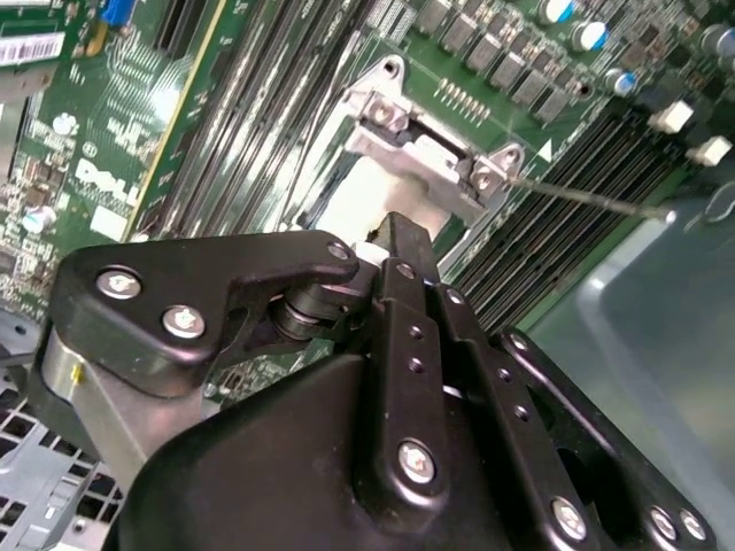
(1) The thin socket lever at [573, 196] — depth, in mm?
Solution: approx. 138 millimeters
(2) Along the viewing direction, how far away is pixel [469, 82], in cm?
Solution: approx. 16 centimeters
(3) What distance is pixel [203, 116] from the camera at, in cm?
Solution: approx. 16 centimeters
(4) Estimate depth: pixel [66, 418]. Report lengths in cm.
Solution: approx. 8 centimeters
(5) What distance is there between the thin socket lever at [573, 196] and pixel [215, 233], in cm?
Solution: approx. 14 centimeters
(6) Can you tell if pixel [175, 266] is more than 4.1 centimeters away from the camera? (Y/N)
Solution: Y
